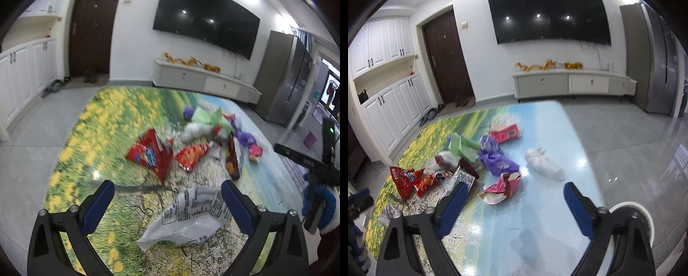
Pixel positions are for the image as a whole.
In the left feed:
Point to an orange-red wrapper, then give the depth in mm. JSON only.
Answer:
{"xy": [191, 156], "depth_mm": 225}

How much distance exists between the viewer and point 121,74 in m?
1.52

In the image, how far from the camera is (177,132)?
29.5cm

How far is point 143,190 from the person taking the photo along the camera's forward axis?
0.18 m

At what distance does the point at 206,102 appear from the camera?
0.46m

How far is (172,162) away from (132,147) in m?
0.07

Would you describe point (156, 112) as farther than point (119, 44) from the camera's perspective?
No

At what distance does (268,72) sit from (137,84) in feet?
7.31

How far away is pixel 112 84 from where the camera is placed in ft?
5.17

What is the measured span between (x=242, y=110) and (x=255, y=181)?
36.8 cm

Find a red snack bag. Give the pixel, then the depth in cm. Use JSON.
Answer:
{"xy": [150, 152], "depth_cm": 20.1}

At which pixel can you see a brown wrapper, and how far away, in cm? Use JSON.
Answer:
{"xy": [233, 157], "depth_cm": 23.0}

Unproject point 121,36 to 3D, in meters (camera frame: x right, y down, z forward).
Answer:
(-0.570, -1.320, 1.137)

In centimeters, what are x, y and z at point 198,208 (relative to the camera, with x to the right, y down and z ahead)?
(3.6, 7.7, 13.7)

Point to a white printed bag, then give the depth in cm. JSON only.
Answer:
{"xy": [191, 218], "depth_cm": 13.3}

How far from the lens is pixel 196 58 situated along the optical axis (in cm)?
151.9

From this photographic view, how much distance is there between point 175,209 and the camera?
0.12 metres

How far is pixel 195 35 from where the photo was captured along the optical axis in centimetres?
121.6

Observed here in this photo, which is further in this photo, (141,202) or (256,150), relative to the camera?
(256,150)

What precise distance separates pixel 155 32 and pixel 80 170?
173.2 centimetres

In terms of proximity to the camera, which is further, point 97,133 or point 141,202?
point 97,133
